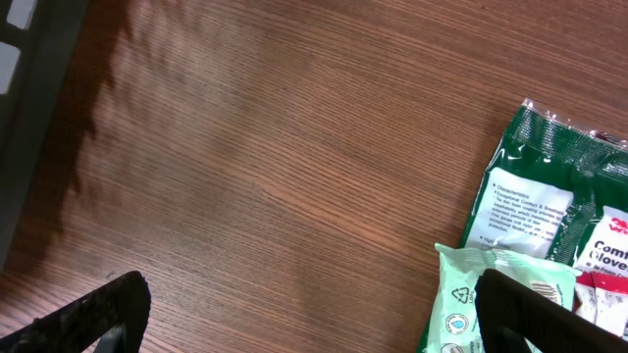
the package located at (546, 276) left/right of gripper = Right.
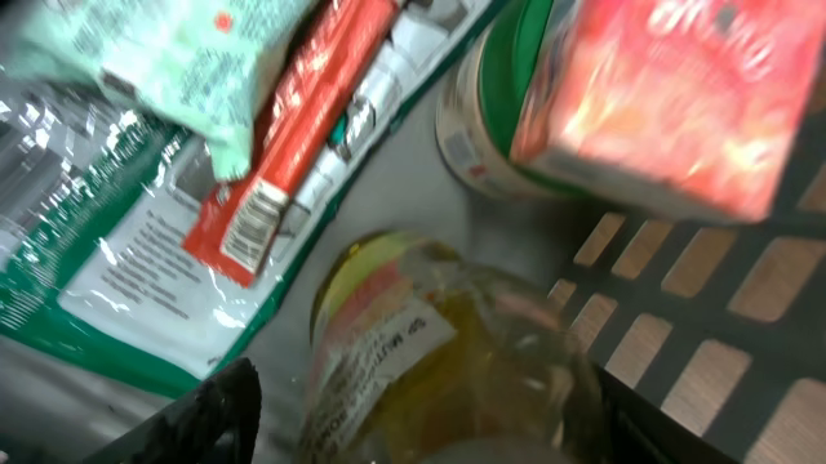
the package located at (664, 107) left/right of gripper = Right.
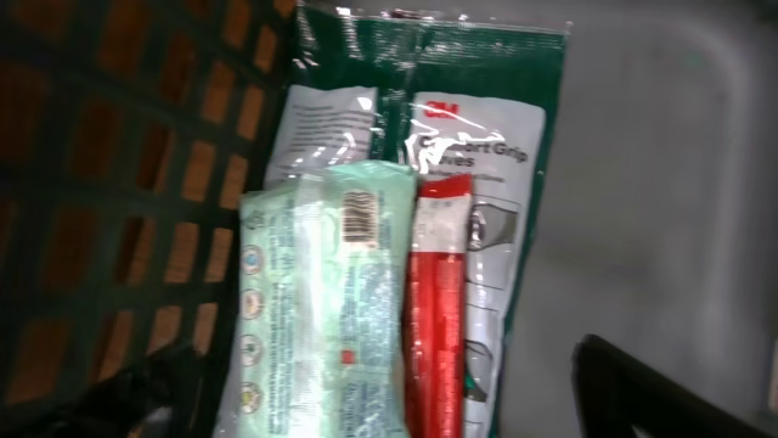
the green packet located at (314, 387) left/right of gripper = Left.
